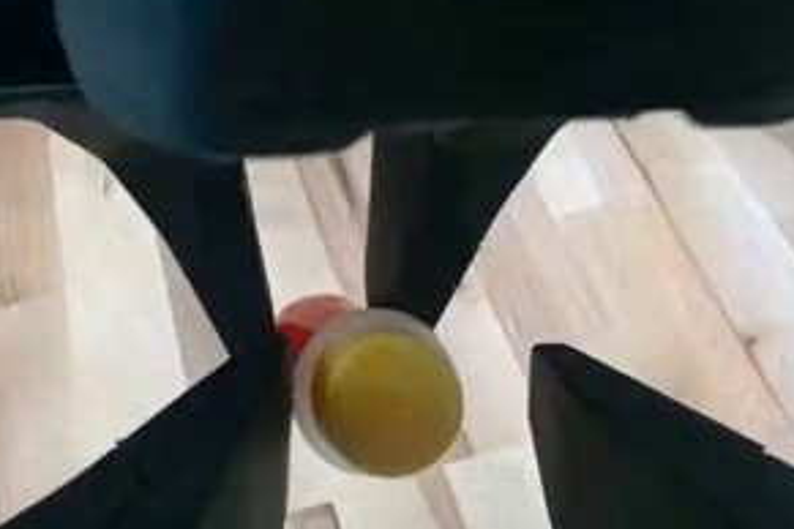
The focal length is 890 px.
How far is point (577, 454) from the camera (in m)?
0.090
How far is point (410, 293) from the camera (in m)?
0.134
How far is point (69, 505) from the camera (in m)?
0.065
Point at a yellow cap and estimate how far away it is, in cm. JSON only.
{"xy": [388, 394], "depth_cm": 9.5}
